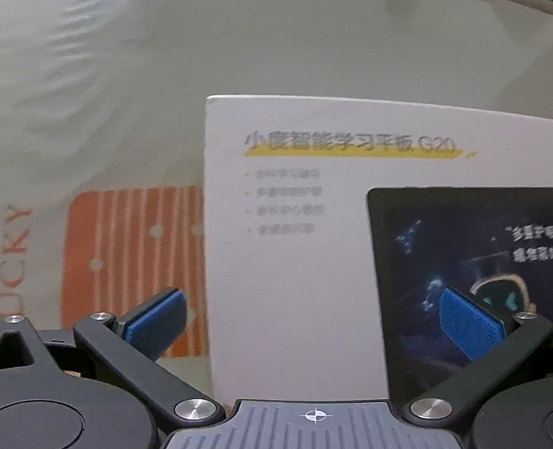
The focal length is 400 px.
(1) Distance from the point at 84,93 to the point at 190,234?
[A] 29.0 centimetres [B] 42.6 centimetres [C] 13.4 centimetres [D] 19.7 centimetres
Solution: [C]
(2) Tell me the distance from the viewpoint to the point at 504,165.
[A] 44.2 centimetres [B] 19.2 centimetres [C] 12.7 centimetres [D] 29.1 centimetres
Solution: [B]
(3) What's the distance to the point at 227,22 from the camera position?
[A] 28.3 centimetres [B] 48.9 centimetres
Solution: [A]
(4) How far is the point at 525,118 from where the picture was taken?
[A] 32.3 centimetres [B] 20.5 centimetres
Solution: [B]
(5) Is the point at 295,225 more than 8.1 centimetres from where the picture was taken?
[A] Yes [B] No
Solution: [A]
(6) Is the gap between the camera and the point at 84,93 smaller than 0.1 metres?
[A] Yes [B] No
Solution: [B]
